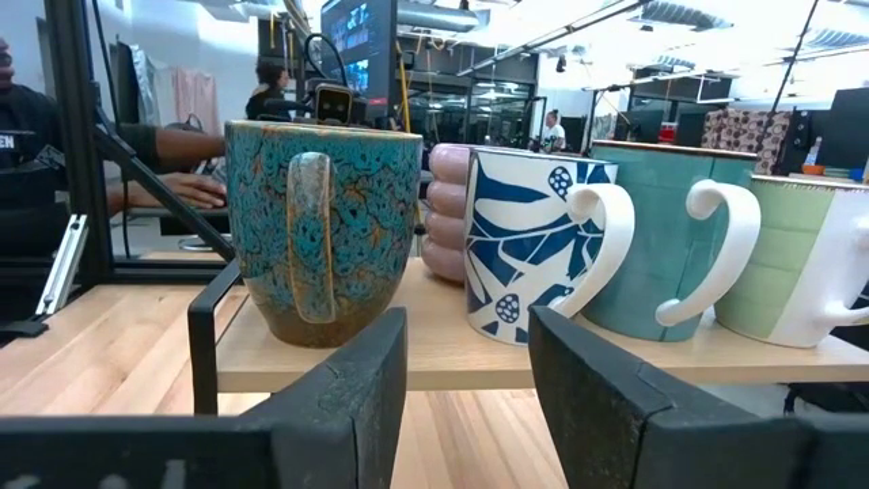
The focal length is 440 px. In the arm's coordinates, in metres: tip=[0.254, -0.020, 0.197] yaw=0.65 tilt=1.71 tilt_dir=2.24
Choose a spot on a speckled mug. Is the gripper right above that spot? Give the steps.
Speckled mug: pixel (323, 231)
Spot straight below the gripper: below the picture
Offset right in the picture ≈ -0.057 m
Offset up in the picture ≈ 0.082 m
Picture right, in the arm's axes = (cos(yaw), sin(yaw)) = (cos(0.65), sin(0.65)) = (0.796, 0.605)
Picture up, in the arm's axes = (-sin(yaw), cos(yaw)) = (-0.605, 0.796)
Move = offset right × picture right + offset up × picture up = -0.057 × (0.796, 0.605) + 0.082 × (-0.605, 0.796) = (-0.095, 0.031) m
Target = tip + move = (0.254, -0.020) + (-0.095, 0.031) = (0.159, 0.011) m
Distance to move = √((-0.095)² + 0.031²) = 0.100 m
Lined up (within 0.02 m)? 0.100 ≥ 0.02, so no
